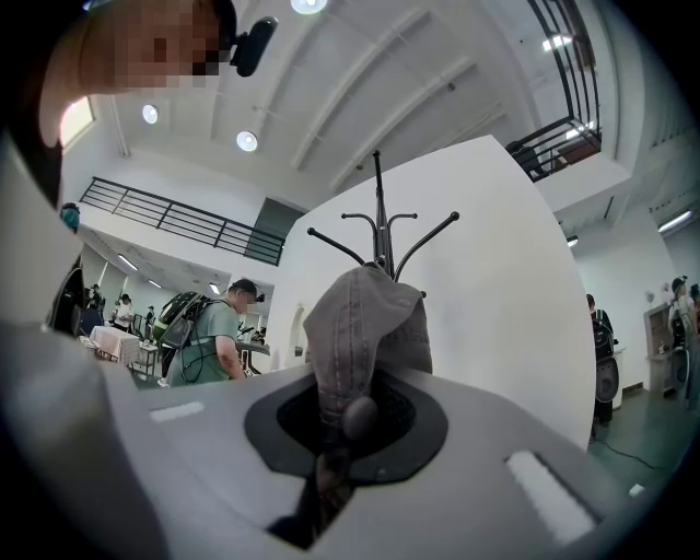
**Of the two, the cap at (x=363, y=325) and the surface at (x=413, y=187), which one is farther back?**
The surface at (x=413, y=187)

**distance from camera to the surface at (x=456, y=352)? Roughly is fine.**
41 centimeters

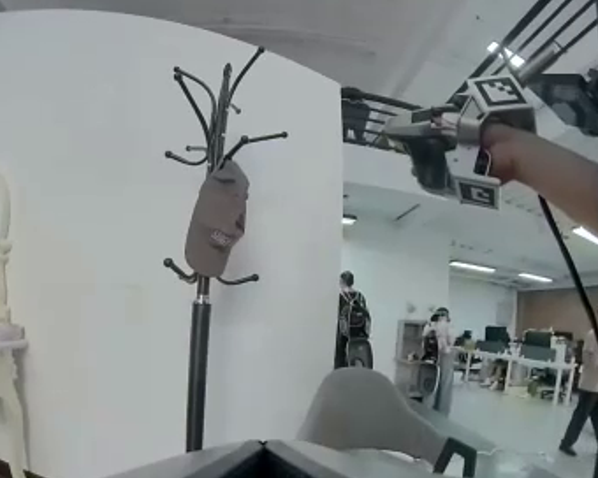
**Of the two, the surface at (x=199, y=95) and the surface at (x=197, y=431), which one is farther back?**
The surface at (x=199, y=95)

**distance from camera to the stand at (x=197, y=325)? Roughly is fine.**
59 centimeters

